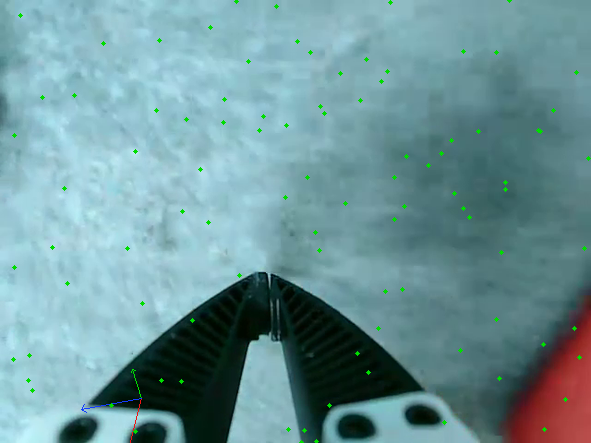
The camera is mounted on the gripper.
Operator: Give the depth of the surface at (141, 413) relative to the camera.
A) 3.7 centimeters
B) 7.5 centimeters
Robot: B
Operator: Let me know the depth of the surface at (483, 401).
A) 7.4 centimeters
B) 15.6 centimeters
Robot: B
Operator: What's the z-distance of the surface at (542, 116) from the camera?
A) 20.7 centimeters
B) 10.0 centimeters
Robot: B
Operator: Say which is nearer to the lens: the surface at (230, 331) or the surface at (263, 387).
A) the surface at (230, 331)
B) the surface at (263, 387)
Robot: A
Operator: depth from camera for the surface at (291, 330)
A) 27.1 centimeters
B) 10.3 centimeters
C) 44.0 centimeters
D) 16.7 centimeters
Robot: B
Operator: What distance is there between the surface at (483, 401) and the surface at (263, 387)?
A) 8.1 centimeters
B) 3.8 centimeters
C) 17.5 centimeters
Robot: A
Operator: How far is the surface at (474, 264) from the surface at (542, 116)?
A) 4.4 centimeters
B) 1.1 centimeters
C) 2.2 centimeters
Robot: A
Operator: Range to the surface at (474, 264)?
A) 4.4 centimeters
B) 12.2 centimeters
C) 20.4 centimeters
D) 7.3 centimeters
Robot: B
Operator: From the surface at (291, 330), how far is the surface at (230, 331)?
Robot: 1.5 centimeters.
